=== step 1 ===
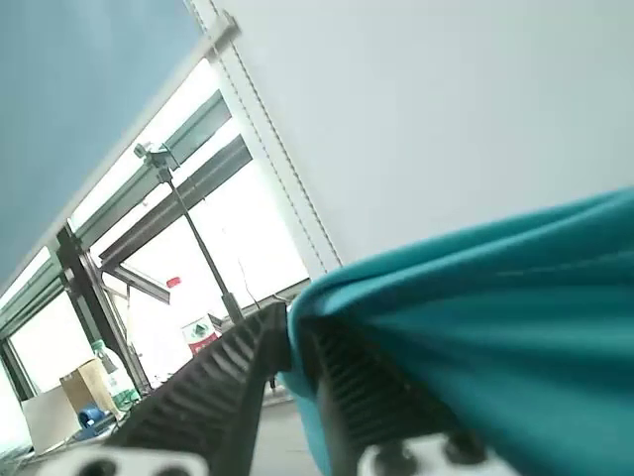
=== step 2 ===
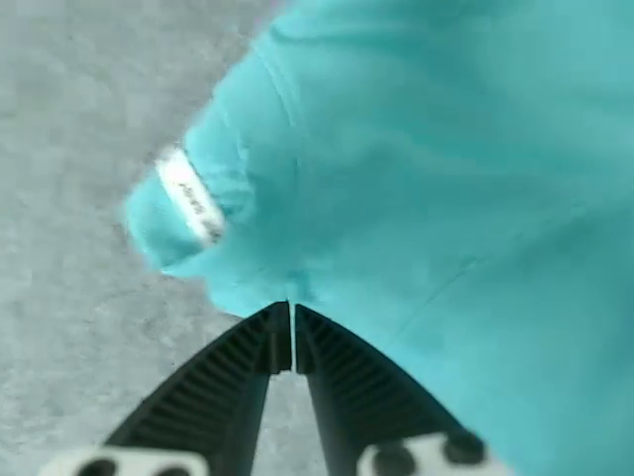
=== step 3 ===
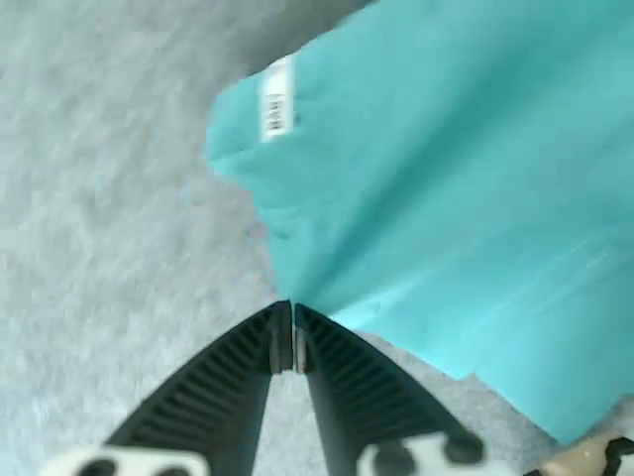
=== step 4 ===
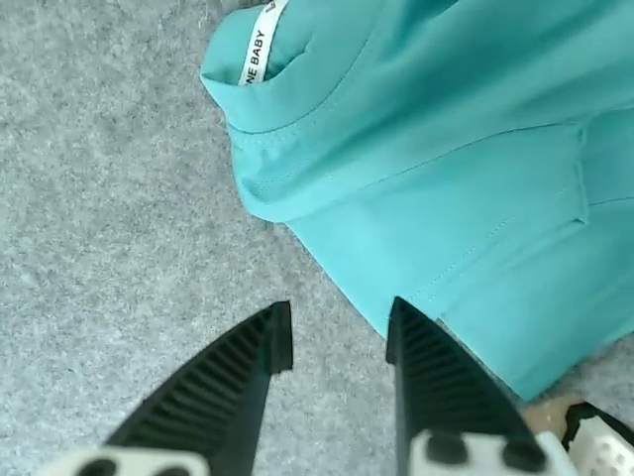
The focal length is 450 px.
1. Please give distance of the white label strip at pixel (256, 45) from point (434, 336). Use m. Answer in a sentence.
It's about 0.151m.
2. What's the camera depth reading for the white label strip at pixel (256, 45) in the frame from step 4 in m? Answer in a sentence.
It's about 0.200m away.
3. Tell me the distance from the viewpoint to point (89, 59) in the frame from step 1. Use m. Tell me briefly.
Somewhere near 1.002m.
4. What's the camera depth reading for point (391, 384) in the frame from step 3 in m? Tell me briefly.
0.098m from the camera.
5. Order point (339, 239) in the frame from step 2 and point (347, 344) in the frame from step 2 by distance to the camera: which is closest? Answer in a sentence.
I'd say point (347, 344) in the frame from step 2.
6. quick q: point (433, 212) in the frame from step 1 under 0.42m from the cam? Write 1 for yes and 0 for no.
0
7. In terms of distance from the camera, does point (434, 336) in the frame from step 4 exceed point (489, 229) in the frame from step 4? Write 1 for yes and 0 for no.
0
